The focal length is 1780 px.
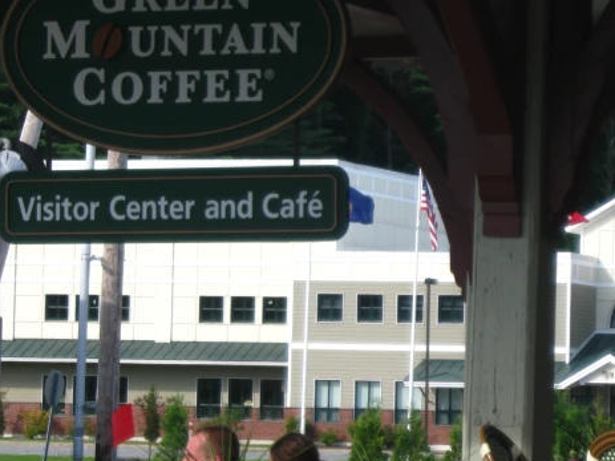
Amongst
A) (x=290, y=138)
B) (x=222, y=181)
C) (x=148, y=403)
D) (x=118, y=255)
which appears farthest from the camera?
(x=290, y=138)

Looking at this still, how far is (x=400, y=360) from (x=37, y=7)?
54122mm

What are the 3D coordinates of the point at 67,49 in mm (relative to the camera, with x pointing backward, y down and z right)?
(-8240, -836, -1113)

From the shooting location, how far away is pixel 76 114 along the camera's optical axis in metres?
8.19

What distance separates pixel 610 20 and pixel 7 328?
196ft

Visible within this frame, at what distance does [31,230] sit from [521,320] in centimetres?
230

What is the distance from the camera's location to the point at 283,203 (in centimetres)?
780

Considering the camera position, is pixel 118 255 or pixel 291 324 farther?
pixel 291 324

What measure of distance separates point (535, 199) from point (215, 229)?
1509 millimetres

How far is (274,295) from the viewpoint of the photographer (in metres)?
63.6

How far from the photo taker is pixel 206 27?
808 centimetres

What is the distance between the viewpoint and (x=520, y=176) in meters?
8.22

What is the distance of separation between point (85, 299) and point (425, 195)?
9.19 metres

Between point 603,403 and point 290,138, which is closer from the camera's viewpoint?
point 603,403

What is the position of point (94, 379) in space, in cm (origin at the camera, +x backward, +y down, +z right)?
(-6913, 577, -824)

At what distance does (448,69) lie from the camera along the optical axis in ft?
27.8

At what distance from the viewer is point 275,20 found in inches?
310

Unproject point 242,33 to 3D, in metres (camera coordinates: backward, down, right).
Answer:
(-8.03, -0.89, -0.29)

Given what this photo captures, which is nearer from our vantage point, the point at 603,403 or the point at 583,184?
the point at 583,184

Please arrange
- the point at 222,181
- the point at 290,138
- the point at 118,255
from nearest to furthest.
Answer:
1. the point at 222,181
2. the point at 118,255
3. the point at 290,138

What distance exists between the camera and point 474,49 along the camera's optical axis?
25.7 ft

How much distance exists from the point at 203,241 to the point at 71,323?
58663 millimetres

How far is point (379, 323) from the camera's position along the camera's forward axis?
61.9 m
